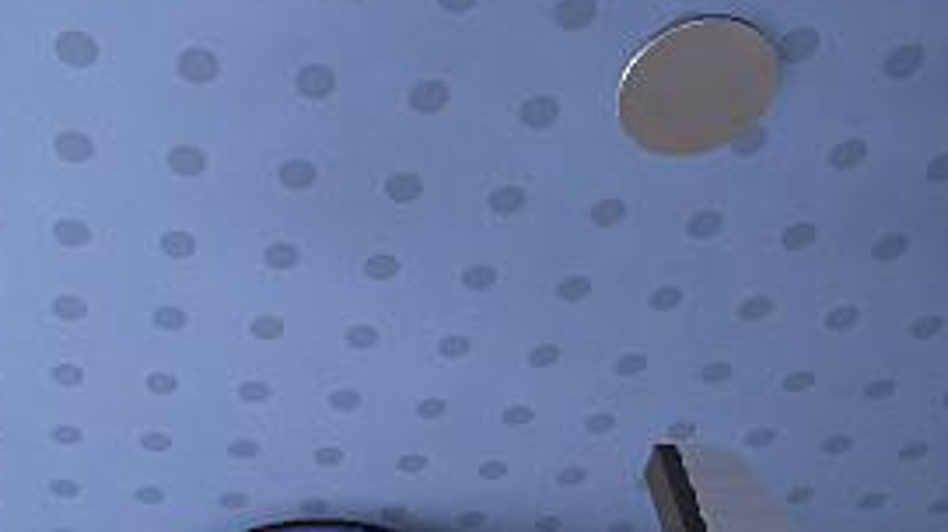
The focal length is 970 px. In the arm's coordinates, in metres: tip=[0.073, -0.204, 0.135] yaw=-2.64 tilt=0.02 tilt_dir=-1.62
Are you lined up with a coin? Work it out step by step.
Coin: pixel (697, 85)
Going straight down, the gripper lands at: (285, 137)
Error right in the image: about 0.061 m
Error up in the image: about 0.012 m
Image right, in the arm's axes = (cos(yaw), sin(yaw)) = (cos(-2.64), sin(-2.64)) = (-0.877, -0.481)
Image up, in the arm's axes = (-sin(yaw), cos(yaw)) = (0.481, -0.877)
Move = error right * image right + error up * image up = 0.061 * (-0.877, -0.481) + 0.012 * (0.481, -0.877) = (-0.048, -0.040) m
Goal = tip + move = (0.073, -0.204) + (-0.048, -0.040) = (0.025, -0.244) m
Length of the move = sqrt((-0.048)^2 + (-0.040)^2) = 0.062 m
Lined up (within 0.02 m)? 0.062 >= 0.02, so no
